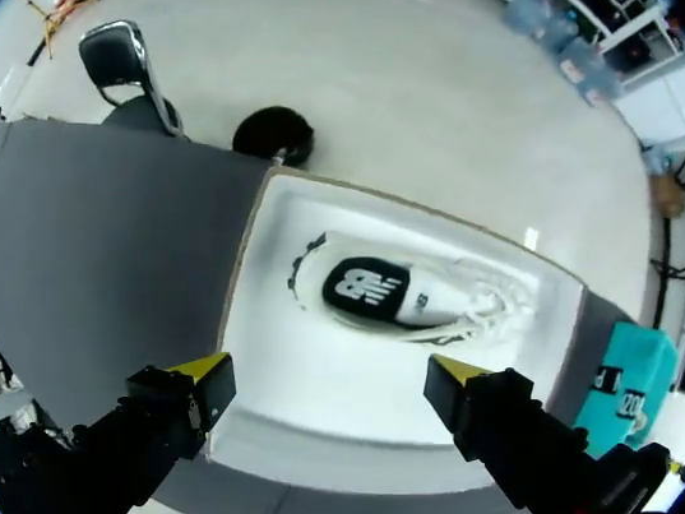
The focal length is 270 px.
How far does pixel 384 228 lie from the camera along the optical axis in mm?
302

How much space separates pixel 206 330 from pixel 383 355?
21.8 cm

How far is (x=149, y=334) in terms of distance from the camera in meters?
0.285

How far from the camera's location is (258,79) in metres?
1.032

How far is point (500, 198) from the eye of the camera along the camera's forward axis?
111.4cm

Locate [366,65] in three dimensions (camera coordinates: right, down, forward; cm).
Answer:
(12.6, -92.9, 106.6)

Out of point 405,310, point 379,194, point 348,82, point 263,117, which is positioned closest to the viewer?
point 379,194

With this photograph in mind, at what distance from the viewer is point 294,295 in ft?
0.963

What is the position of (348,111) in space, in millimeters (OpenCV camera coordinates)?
(32, -639, 1061)

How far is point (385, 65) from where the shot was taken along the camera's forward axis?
1072 mm

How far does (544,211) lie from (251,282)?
1489 millimetres

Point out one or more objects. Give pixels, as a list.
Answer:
- shoe (396, 296)

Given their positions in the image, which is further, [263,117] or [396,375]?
[263,117]

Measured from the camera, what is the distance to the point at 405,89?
3.536 ft

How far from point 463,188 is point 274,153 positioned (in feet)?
2.688

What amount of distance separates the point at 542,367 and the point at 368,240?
11.38 inches

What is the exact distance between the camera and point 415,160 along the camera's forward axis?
42.60 inches

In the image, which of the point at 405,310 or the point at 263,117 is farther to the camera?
the point at 263,117
